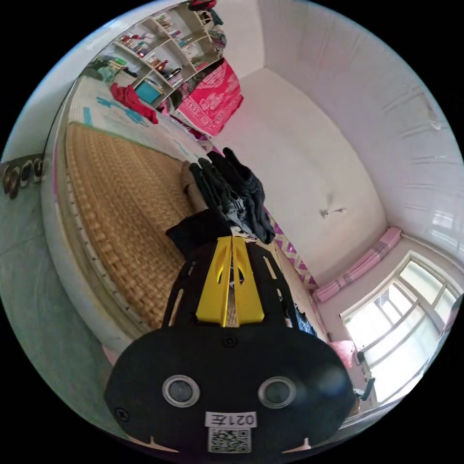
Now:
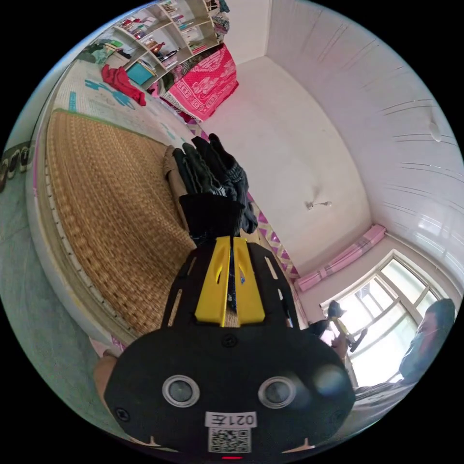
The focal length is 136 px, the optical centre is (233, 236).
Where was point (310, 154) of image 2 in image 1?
[320, 161]
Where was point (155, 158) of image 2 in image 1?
[173, 173]
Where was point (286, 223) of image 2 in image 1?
[302, 232]
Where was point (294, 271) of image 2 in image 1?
[312, 281]
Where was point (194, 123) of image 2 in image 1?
[204, 140]
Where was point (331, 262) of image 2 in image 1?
[349, 270]
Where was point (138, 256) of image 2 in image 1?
[164, 265]
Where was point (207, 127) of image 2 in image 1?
[218, 143]
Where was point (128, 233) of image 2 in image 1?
[153, 242]
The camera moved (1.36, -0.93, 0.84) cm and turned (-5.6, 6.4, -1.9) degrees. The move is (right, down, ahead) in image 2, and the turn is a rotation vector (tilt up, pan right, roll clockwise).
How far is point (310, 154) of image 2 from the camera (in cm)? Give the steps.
In image 1: (320, 161)
Lens distortion: too large to triangulate
Depth by eye ~ 203.9 cm
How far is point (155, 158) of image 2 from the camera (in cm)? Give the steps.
In image 1: (173, 173)
Lens distortion: too large to triangulate
Depth by eye ~ 40.9 cm
